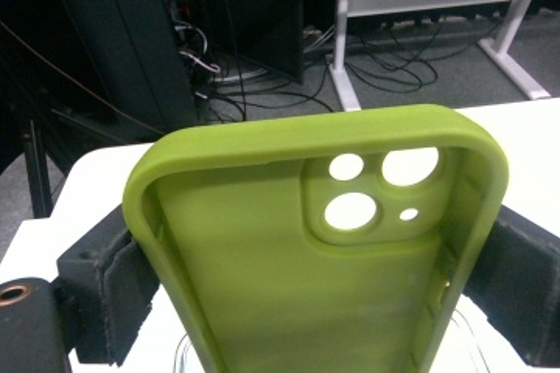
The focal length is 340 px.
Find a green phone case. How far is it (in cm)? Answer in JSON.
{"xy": [313, 257], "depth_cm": 8.3}
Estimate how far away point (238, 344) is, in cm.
10.2
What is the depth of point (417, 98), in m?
1.395
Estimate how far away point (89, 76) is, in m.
1.047
